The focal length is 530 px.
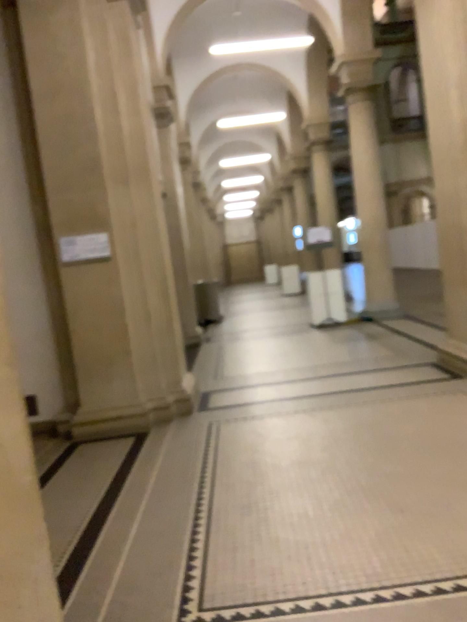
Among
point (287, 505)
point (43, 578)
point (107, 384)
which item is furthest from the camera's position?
point (107, 384)

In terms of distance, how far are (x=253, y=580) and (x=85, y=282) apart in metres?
3.18

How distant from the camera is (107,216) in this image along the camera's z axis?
4742mm

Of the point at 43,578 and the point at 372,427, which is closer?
the point at 43,578

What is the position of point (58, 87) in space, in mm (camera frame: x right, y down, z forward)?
(-1537, -1938, 4605)

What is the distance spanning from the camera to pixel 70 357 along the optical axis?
485cm

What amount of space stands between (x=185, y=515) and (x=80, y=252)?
8.72 ft

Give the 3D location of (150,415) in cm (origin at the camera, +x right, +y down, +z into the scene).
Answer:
(-79, 100, 497)

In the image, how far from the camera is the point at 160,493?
335 cm

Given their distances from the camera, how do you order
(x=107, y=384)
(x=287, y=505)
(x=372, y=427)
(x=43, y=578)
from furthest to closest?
(x=107, y=384) → (x=372, y=427) → (x=287, y=505) → (x=43, y=578)

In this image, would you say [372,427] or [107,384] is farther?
[107,384]

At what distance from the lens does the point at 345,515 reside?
2756 millimetres

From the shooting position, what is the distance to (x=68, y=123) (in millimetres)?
4633

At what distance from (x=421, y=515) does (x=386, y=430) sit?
127 cm

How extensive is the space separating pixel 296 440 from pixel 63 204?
286 centimetres

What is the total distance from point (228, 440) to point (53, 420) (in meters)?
1.72

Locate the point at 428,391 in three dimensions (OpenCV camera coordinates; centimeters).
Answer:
(174, 74, 473)

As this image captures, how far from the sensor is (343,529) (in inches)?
103

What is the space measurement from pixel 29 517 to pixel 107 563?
1.31 metres

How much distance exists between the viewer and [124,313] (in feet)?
15.8

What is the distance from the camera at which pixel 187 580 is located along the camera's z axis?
7.85ft

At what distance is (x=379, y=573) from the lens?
2.26m
